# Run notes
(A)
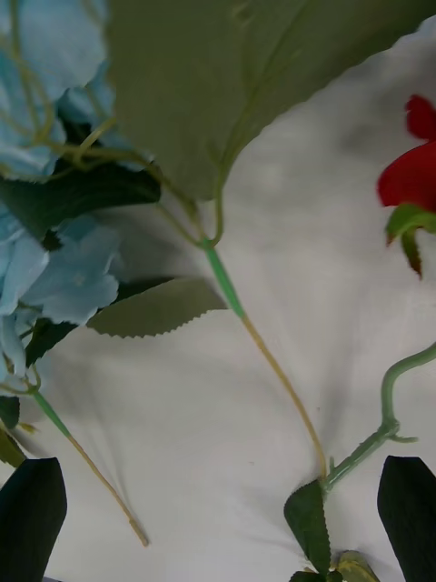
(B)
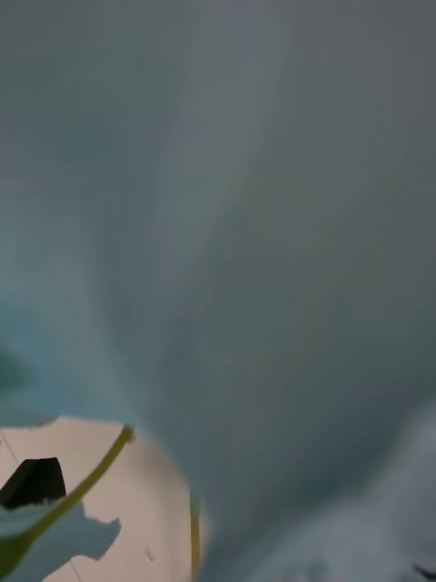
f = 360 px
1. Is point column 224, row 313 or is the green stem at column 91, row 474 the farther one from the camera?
green stem at column 91, row 474
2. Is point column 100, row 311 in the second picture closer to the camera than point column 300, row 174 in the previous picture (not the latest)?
yep
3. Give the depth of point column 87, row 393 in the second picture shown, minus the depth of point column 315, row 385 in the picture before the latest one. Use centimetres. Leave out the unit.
-6.7
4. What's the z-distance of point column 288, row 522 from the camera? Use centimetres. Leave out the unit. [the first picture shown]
23.1
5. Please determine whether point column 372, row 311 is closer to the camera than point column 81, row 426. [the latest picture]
yep
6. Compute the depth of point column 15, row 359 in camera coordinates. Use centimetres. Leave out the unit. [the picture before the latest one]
13.6
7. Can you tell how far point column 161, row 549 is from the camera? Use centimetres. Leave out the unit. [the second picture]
13.6
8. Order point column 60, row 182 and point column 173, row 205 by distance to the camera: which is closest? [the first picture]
point column 60, row 182
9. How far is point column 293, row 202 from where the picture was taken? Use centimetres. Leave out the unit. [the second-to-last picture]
14.6
